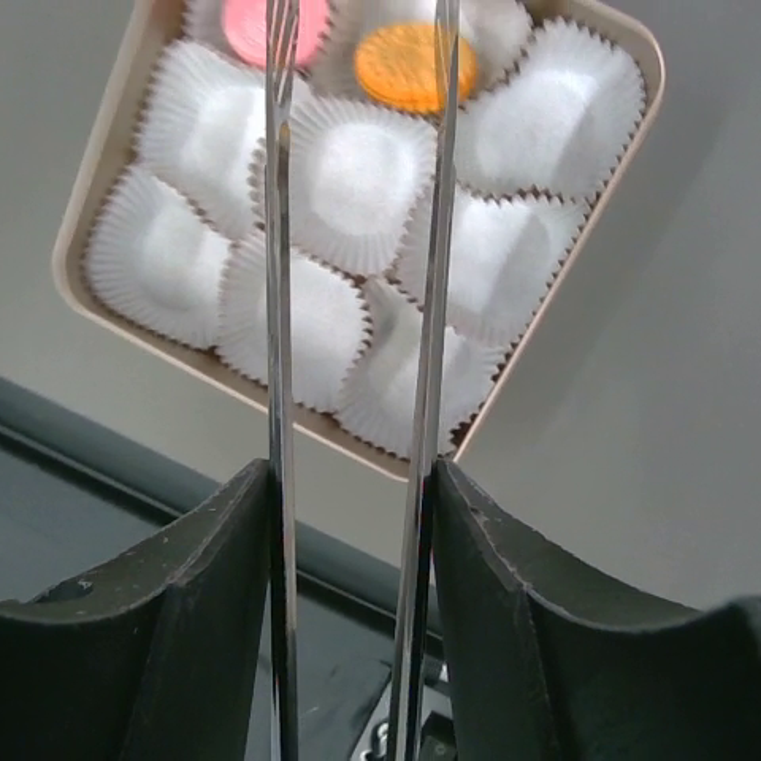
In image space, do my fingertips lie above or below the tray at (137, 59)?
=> below
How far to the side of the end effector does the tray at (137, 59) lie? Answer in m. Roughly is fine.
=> 0.08 meters to the left
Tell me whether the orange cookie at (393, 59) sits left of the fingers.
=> no
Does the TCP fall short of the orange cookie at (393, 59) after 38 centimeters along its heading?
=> no
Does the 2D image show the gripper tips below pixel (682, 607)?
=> no
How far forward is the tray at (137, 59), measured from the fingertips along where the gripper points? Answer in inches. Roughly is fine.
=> roughly 7 inches
